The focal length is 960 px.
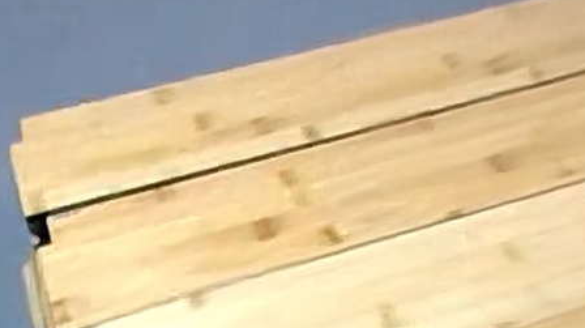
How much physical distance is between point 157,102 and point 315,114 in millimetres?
153

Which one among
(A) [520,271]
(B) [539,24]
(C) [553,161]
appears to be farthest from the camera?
(B) [539,24]

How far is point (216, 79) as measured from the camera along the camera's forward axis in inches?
37.05

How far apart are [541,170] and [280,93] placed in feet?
0.84

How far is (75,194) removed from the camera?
84.1cm

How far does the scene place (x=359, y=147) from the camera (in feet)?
2.91

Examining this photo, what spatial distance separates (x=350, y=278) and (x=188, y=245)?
5.56 inches

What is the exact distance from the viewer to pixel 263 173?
0.87 meters

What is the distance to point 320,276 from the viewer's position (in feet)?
2.57

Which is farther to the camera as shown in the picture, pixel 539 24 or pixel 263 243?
pixel 539 24

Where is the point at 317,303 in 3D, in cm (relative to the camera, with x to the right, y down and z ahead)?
(2.0, 11.1, 76.0)

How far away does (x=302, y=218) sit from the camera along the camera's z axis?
0.83 metres

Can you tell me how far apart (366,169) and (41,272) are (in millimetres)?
298

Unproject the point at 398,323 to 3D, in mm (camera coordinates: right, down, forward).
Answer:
(84, 126, 755)

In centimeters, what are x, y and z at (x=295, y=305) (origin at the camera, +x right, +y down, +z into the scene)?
(0.3, 11.2, 76.2)

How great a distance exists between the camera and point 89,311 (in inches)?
30.22

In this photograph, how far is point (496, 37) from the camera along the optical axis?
0.99 metres

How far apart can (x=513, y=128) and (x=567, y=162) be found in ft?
0.20

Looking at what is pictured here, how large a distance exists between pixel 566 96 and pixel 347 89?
0.22 m

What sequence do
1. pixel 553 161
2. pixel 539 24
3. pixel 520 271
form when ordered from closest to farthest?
pixel 520 271
pixel 553 161
pixel 539 24

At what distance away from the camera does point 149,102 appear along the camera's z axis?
3.045ft

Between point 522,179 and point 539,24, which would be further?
point 539,24
